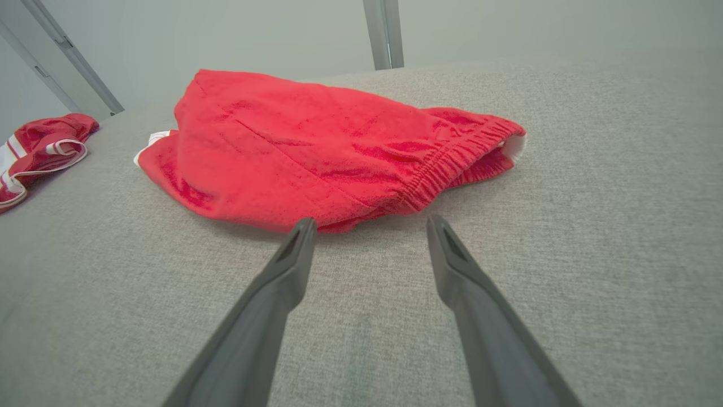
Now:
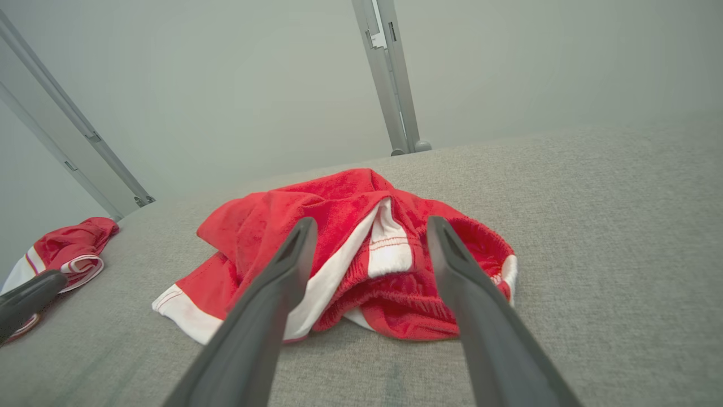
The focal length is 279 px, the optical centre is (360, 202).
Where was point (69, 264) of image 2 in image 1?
[54, 145]
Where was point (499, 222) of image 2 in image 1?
hidden
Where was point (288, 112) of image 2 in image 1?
[271, 26]
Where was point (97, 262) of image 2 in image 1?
[80, 149]
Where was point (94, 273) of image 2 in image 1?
[79, 158]
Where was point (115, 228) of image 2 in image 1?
[95, 125]
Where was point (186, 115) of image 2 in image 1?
[163, 21]
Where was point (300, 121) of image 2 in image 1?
[283, 37]
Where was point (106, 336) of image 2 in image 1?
[95, 199]
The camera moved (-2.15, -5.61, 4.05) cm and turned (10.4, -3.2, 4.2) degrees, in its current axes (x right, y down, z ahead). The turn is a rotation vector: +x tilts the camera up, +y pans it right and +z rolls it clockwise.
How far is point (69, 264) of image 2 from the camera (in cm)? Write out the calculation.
Same point in image 1: (54, 145)
Lens distortion: too large to triangulate
Estimated depth ≈ 31.7 cm
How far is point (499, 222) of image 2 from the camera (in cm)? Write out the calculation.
Same point in image 1: hidden, so can't triangulate
Estimated depth ≈ 21.6 cm
